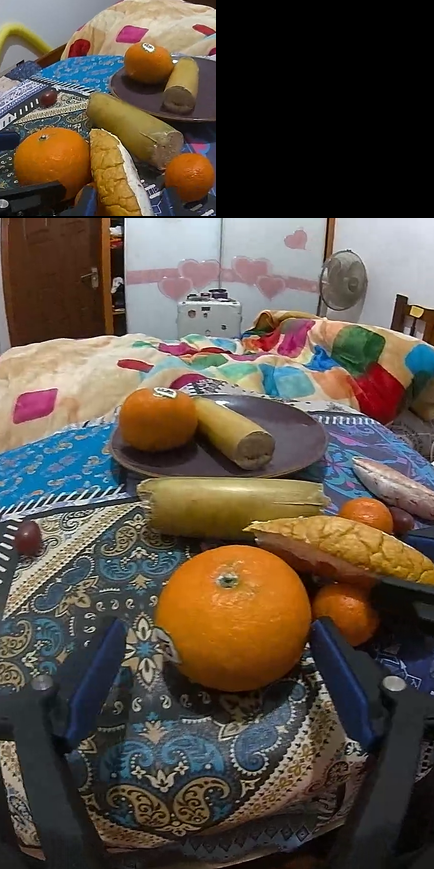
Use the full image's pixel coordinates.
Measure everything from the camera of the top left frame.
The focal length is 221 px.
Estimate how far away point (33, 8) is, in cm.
116.3
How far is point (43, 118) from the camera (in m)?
0.262
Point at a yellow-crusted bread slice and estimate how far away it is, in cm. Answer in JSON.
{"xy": [126, 199], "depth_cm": 10.6}
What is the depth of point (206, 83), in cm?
29.0
